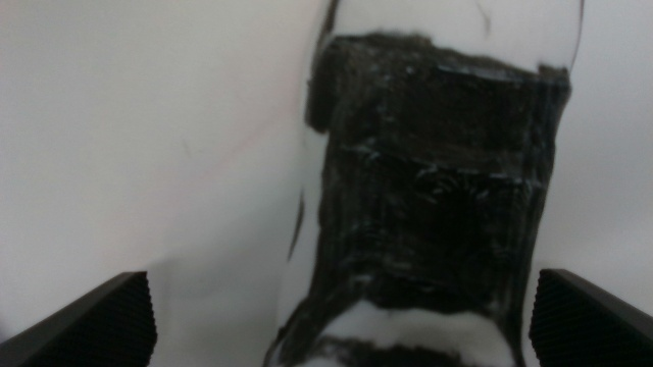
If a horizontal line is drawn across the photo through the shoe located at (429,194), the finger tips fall below it.
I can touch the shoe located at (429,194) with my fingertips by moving 1 cm to the right, 4 cm up and 2 cm back.
